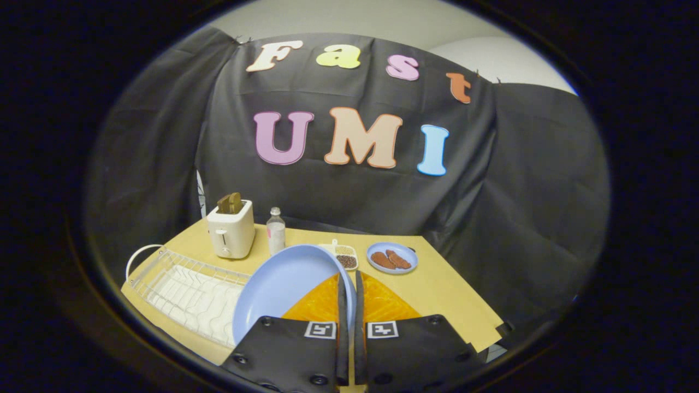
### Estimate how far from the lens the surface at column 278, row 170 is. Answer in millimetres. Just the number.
797

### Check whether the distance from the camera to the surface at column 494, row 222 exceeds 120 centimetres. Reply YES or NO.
NO

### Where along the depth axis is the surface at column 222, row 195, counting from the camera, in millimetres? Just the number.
797

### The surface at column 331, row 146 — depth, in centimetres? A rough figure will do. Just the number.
78

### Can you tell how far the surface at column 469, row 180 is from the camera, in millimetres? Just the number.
825

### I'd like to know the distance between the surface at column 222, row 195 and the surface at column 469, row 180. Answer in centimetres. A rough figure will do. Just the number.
136

